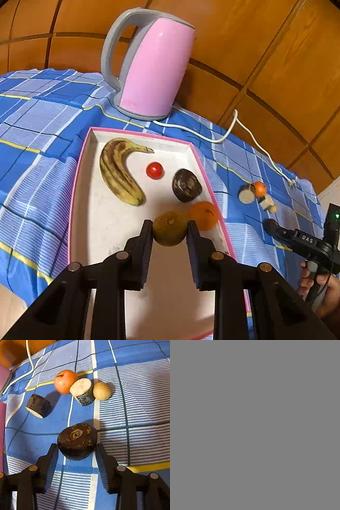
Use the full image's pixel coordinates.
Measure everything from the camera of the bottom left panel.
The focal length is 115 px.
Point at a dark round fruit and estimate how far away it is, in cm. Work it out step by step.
Location: (77, 441)
Endpoints: (60, 449), (97, 434)
Apparent size = √((97 − 60)² + (449 − 434)²) = 40 px
True size ≈ 4.2 cm
Distance = focal length × true size ÷ apparent size = 115 × 4.2 ÷ 40 = 12.1 cm
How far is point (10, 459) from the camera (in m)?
0.138
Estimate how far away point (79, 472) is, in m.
0.118
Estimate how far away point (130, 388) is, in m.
0.137
